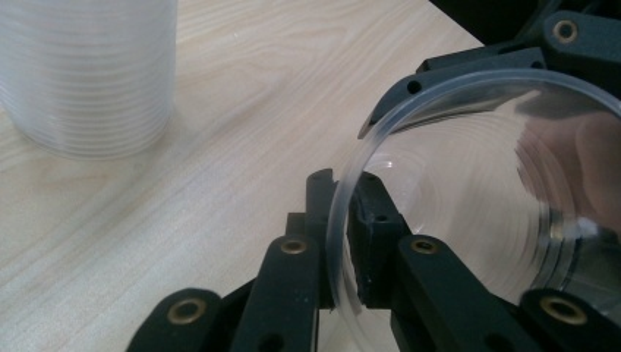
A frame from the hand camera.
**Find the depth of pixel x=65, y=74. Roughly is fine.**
11 centimeters.

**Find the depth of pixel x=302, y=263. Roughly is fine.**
7 centimeters.

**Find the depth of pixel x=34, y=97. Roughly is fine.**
12 centimeters.

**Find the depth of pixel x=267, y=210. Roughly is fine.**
17 centimeters.

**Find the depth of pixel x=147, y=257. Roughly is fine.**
14 centimeters.

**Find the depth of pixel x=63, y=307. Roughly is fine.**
12 centimeters.

